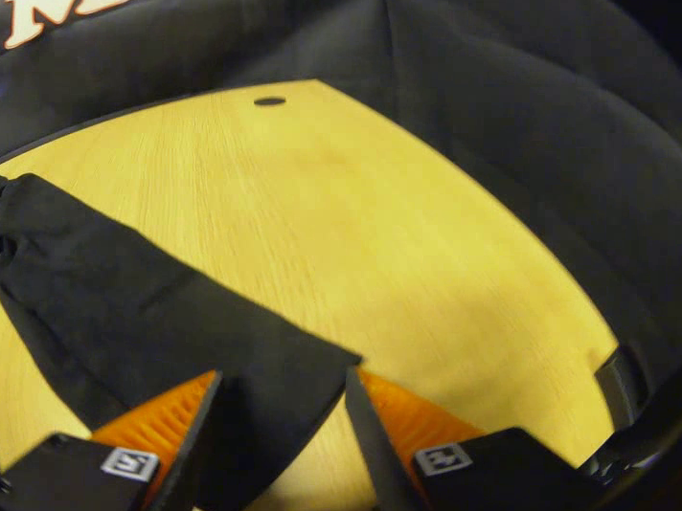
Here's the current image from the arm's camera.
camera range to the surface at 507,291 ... 20cm
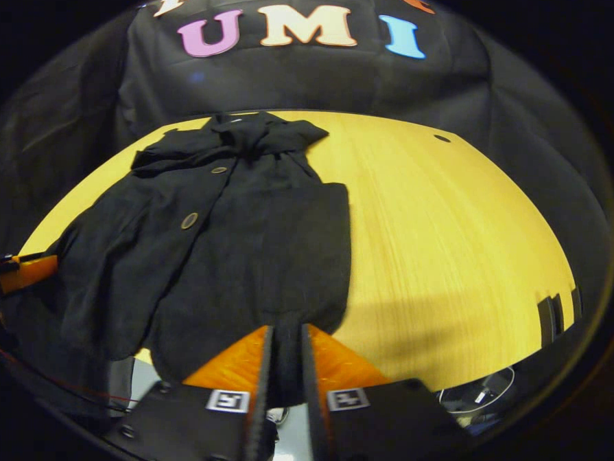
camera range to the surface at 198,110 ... 82cm
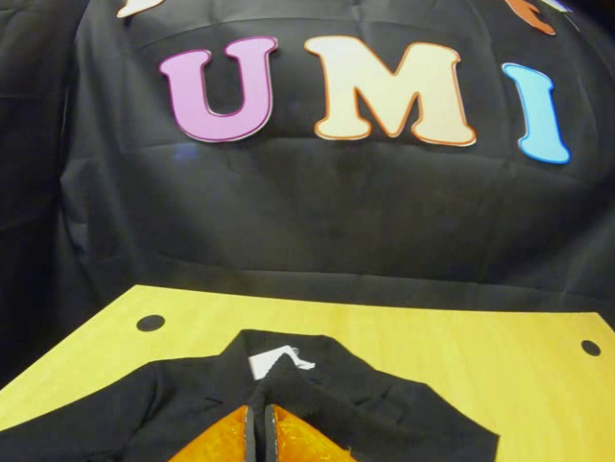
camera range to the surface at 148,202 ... 80cm
